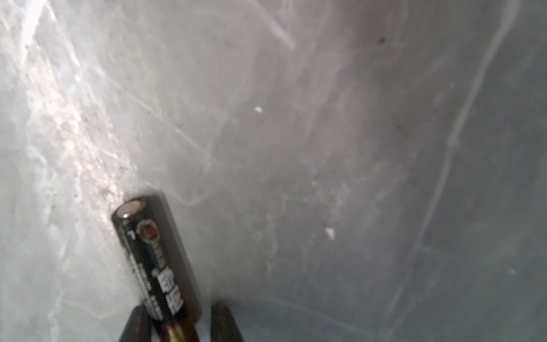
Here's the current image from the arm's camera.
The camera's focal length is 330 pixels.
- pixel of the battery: (156, 266)
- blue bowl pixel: No blue bowl in this image
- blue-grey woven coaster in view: No
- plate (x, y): Not in this picture
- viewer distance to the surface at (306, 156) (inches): 3.4
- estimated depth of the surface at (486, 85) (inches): 3.4
